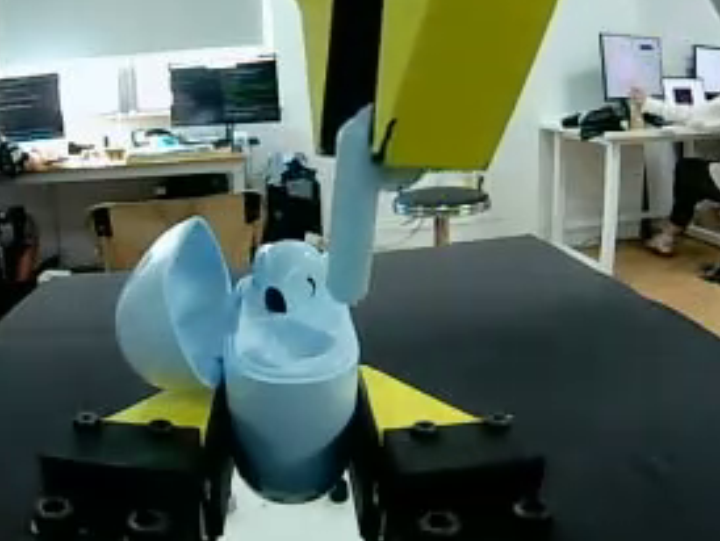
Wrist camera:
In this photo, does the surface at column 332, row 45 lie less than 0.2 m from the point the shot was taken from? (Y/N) Y
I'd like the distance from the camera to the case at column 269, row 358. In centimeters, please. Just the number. 9.5
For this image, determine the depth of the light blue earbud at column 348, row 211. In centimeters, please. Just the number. 9.0
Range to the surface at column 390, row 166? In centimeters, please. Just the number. 8.4
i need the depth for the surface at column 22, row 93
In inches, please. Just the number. 87.2
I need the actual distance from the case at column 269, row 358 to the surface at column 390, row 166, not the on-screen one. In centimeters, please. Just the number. 3.9
